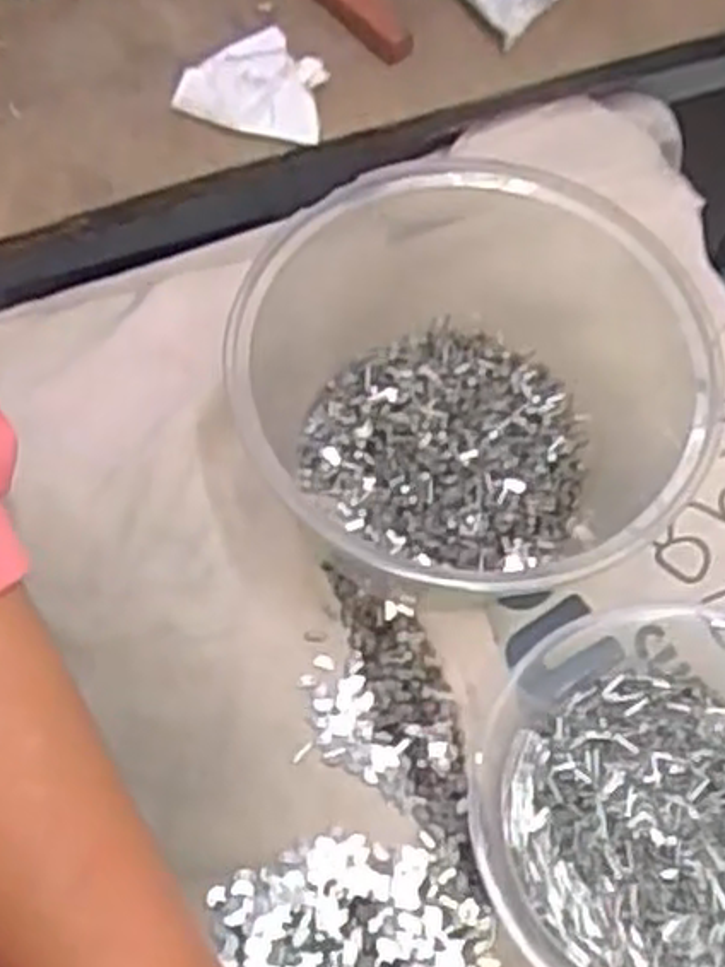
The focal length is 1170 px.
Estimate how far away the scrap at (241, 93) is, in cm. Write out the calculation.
Endpoints: (176, 84), (325, 84)
Physical size ≈ 5.4 cm
Size in the image = 325 - 176 = 149 px
Distance = focal length * physical size / size in the image = 1170 * 5.4 / 149 = 42.4 cm
